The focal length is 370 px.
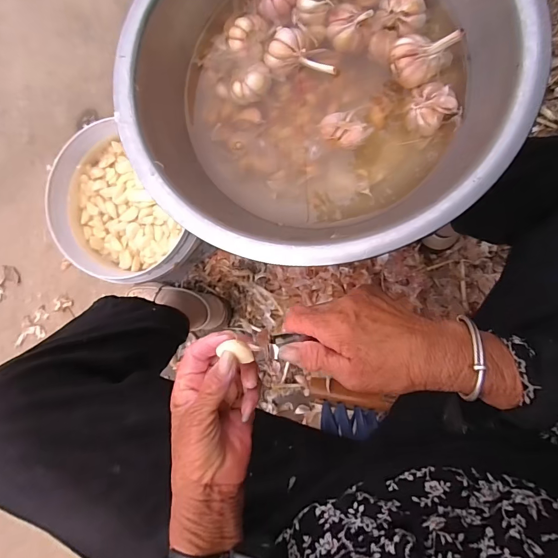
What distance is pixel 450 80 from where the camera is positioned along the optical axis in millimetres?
372

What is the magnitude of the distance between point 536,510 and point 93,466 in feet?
1.228

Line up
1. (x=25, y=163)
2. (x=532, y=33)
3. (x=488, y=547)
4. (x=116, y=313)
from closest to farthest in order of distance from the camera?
1. (x=488, y=547)
2. (x=532, y=33)
3. (x=116, y=313)
4. (x=25, y=163)

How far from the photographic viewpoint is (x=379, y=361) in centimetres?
27.5

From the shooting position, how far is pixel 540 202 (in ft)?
1.145

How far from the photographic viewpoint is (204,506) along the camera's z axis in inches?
12.25

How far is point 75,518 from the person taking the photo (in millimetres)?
371

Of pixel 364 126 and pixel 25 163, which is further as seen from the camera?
pixel 25 163

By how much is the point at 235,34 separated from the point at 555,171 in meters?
0.367

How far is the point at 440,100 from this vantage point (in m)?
0.354

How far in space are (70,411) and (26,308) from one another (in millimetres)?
658

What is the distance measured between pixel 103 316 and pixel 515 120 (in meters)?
0.582

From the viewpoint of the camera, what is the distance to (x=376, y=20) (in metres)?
0.372

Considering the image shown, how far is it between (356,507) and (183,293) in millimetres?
535

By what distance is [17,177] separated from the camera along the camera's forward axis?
928mm

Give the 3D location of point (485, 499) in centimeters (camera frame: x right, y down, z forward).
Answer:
(15.7, 16.3, 29.7)

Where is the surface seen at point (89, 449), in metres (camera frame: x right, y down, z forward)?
(-0.187, 0.165, 0.390)

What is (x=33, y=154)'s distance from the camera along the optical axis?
92.5 centimetres

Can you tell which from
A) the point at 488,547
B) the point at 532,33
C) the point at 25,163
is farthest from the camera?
the point at 25,163

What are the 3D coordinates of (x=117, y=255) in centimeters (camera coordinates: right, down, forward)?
(-28.3, -4.7, 64.9)

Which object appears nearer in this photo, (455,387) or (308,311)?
(455,387)

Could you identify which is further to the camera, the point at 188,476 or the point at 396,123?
the point at 396,123

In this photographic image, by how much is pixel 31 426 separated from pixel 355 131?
1.432 feet
